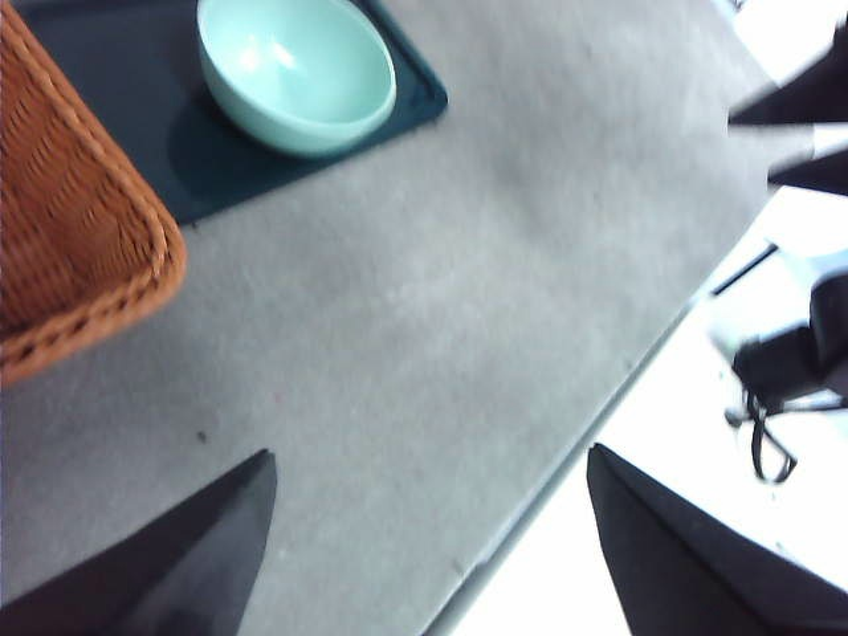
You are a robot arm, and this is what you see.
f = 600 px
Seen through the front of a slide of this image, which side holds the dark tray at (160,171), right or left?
Left
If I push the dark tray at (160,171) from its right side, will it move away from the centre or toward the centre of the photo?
Away from the centre
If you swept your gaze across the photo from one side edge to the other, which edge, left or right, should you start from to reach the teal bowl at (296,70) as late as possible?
Right
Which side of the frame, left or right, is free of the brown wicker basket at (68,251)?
Right
